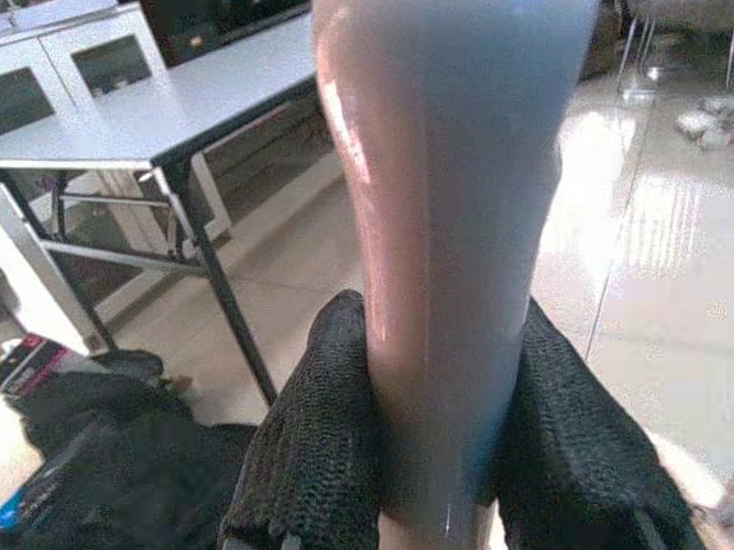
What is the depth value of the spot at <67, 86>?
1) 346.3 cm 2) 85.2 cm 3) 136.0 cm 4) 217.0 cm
3
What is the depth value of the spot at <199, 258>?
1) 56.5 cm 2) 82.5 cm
2
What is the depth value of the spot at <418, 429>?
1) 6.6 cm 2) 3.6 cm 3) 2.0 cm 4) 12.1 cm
1
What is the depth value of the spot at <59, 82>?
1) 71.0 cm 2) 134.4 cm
2
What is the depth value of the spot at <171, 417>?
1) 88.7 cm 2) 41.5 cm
1
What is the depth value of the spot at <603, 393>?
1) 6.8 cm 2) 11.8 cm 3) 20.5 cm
1
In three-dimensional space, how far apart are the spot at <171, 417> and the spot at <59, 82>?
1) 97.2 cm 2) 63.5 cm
1
